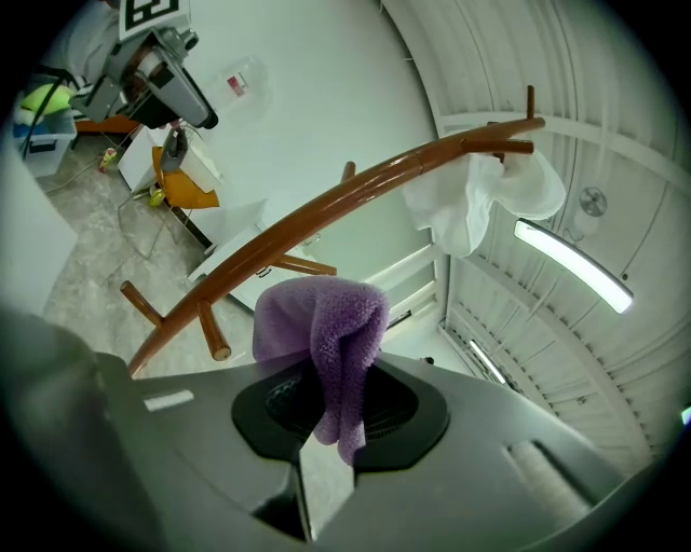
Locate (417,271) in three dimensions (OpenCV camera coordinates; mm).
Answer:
(1137, 10, 2476)

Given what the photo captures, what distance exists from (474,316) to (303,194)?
3734mm

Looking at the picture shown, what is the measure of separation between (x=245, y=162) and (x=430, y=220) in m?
1.494

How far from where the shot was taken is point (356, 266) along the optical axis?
220.6 centimetres

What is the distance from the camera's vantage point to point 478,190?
0.585 feet

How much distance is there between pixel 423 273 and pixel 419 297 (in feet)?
1.733

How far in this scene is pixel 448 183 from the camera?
186mm

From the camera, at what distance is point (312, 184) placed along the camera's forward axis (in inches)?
53.36

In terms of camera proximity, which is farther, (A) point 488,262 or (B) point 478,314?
(B) point 478,314

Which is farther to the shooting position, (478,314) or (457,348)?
(457,348)

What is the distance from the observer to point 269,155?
109.5 centimetres

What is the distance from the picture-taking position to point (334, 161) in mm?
1299

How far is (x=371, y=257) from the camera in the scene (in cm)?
220.3

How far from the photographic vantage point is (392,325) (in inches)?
136.92

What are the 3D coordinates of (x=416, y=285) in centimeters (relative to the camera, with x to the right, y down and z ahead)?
(131.1, 27.5, 289.8)

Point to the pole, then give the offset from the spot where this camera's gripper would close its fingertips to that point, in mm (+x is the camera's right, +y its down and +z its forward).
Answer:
[323, 221], offset (-16, -103, 55)

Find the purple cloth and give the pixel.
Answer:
(323, 339)

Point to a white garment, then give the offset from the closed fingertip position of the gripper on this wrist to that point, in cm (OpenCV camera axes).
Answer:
(475, 198), offset (19.0, -15.4, 7.6)

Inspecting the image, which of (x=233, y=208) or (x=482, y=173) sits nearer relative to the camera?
(x=482, y=173)

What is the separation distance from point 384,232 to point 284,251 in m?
2.016
